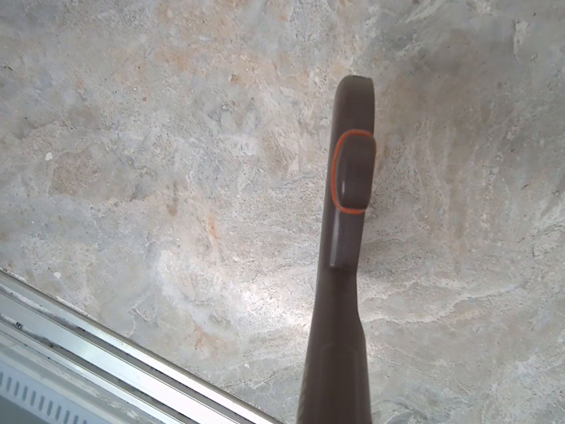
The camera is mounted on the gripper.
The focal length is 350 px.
camera proximity pixel (516, 212) vs pixel (324, 291)	pixel (324, 291)
camera proximity pixel (382, 77) vs pixel (191, 313)	pixel (382, 77)
range to pixel (167, 272) (inches)	13.9
viewer distance to pixel (58, 132) (inches)	14.8
estimated depth of pixel (150, 28) (inches)	13.6
point-to-point distance pixel (167, 272)–pixel (58, 132) (inches)	6.4
estimated 3D distance, pixel (516, 212) to pixel (150, 28) (inches)	13.5
